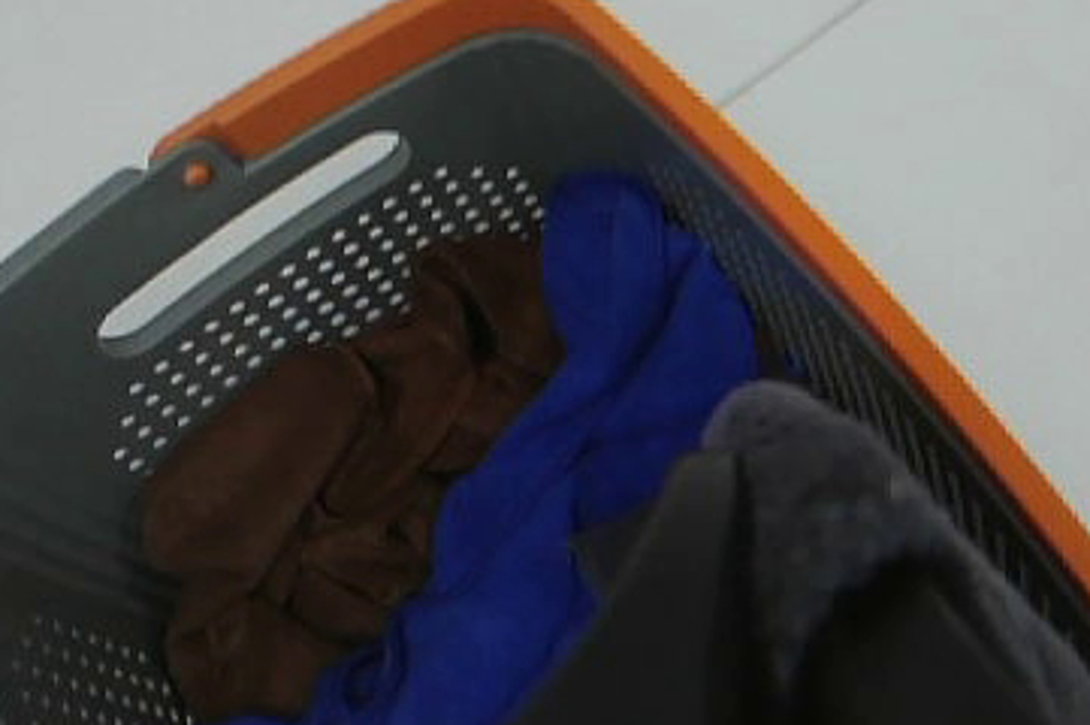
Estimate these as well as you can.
Q: Quick check: width of the brown cloth?
A: 0.085 metres
Q: how long is the brown cloth
A: 0.177 metres
